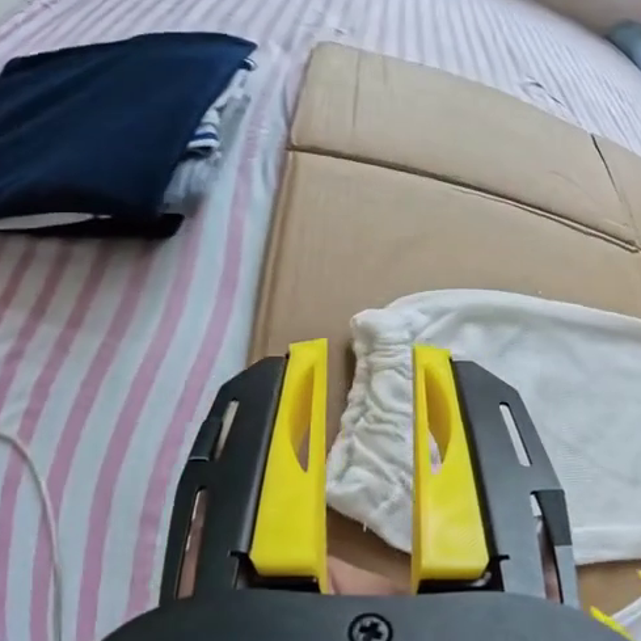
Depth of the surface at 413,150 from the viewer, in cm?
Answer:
Around 39.6cm.
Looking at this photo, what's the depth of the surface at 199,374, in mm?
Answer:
268mm, roughly.
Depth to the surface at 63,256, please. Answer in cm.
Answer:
28.5cm from the camera.
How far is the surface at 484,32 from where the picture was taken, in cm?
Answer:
Roughly 70.1cm from the viewpoint.
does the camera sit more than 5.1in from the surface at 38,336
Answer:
Yep
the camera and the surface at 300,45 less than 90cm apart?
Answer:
Yep
